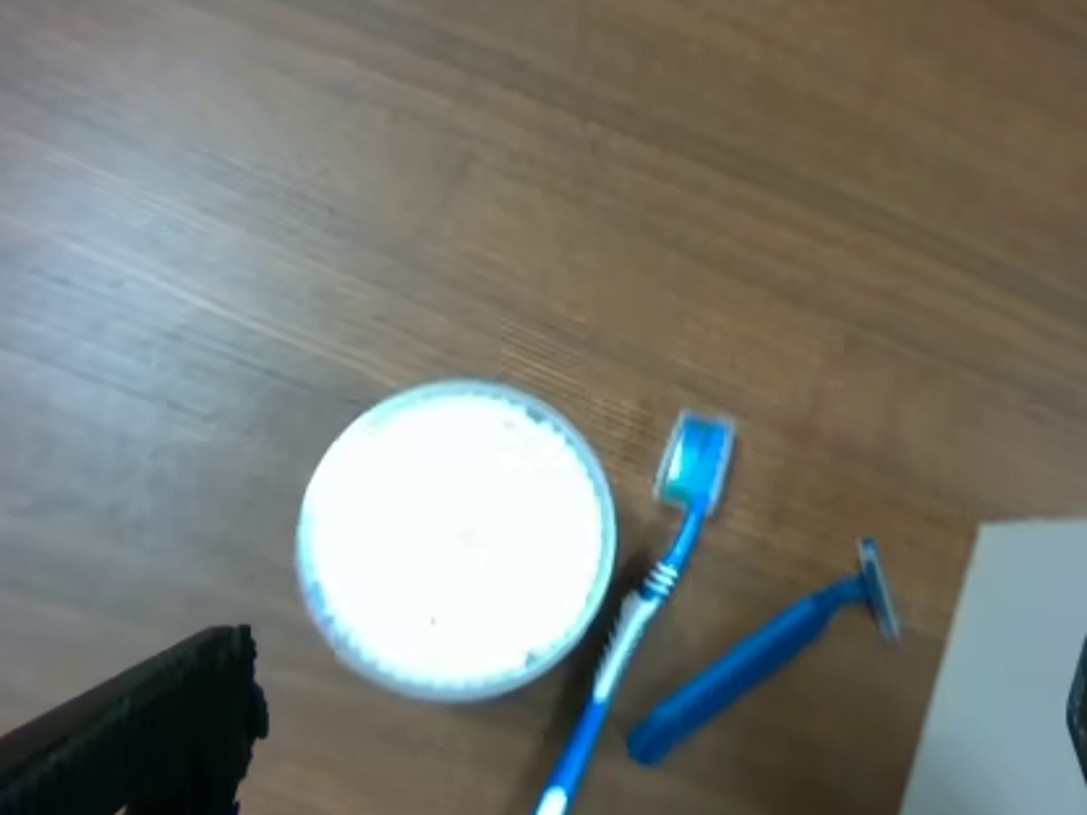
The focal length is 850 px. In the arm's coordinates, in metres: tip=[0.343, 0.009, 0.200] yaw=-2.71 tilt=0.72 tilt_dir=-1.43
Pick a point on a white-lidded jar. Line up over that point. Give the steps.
White-lidded jar: pixel (455, 539)
Spot straight below the gripper: (539, 610)
Gap right in the image ≈ -0.023 m
Gap up in the image ≈ 0.018 m
Image right, in the arm's axes = (cos(yaw), sin(yaw)) = (cos(-2.71), sin(-2.71)) = (-0.908, -0.418)
Image up, in the arm's axes = (-sin(yaw), cos(yaw)) = (0.418, -0.908)
Move = gap right × image right + gap up × image up = -0.023 × (-0.908, -0.418) + 0.018 × (0.418, -0.908) = (0.028, -0.007) m
New position = tip + move = (0.343, 0.009) + (0.028, -0.007) = (0.371, 0.002) m
Length of the move = √(0.028² + (-0.007)²) = 0.029 m
Lined up to begin with (within 0.02 m)? 0.029 ≥ 0.02, so no
